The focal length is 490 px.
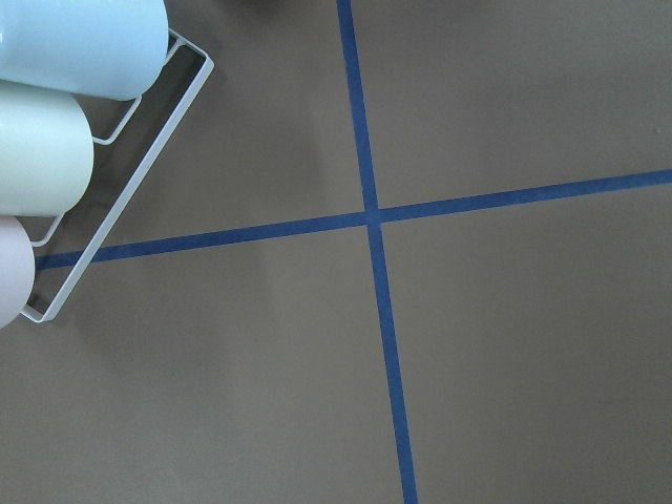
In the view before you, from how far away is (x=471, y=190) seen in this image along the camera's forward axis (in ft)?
1.154

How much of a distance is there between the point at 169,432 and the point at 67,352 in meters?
0.097

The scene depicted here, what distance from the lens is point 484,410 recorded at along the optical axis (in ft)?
1.162

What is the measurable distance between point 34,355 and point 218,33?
0.277 m

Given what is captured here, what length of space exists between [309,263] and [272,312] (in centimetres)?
4.5

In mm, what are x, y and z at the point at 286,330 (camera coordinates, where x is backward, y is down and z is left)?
(-359, 56, 37)

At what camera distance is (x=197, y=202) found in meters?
0.359

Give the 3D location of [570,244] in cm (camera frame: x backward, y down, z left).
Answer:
(-35.0, -0.7, -16.8)

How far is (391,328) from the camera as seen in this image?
35.6 cm

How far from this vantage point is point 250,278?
1.178 ft

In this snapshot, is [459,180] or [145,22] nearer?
[145,22]

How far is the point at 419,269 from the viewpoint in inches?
13.95

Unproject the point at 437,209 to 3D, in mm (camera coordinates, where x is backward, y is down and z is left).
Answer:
(-353, -32, -73)

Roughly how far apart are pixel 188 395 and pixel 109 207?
15.1 cm

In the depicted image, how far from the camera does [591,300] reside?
1.148 feet

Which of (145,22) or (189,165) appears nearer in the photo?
(145,22)

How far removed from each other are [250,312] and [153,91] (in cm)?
17.7

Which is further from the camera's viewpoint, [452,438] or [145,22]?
[452,438]

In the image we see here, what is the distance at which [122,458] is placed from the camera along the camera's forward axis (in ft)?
1.198

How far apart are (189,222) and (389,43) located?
19.5 cm

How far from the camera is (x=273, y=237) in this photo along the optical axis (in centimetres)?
35.8
